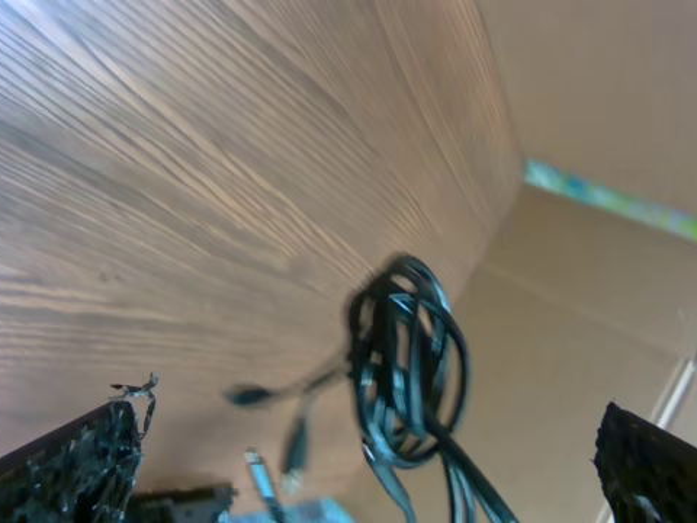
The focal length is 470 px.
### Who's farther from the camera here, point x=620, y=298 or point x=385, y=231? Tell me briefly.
Point x=620, y=298, by depth.

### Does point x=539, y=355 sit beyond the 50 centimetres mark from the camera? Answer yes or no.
Yes.

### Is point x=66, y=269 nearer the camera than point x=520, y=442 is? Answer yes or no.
Yes.

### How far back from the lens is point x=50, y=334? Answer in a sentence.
The depth is 39 centimetres.

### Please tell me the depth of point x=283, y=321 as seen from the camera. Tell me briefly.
61 centimetres.

